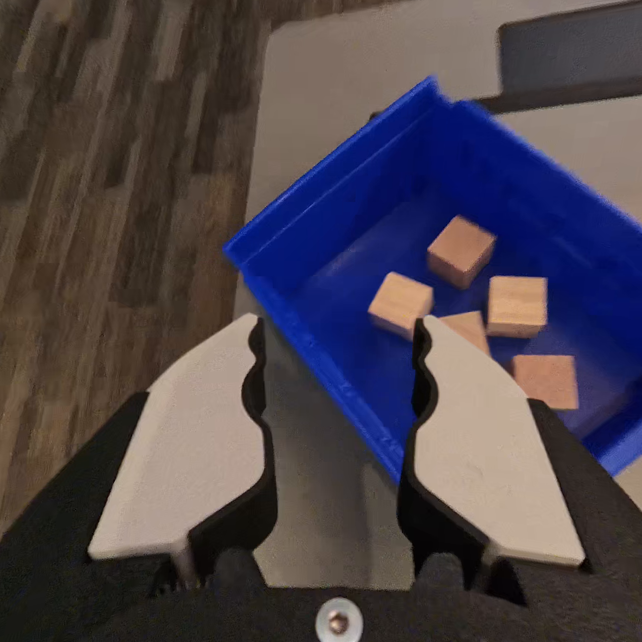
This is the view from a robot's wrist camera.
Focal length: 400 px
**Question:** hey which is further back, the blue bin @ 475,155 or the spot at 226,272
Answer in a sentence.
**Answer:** Of the two, the blue bin @ 475,155 and the spot at 226,272, the farther is the spot at 226,272.

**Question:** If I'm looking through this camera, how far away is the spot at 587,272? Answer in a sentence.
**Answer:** Along the camera's viewing axis, the spot at 587,272 is 11.5 in out.

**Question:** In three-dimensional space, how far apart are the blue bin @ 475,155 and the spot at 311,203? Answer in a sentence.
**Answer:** The vector from the blue bin @ 475,155 to the spot at 311,203 has a length of 5.4 in.

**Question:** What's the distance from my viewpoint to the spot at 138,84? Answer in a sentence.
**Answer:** In camera coordinates, the spot at 138,84 has a depth of 69.5 in.

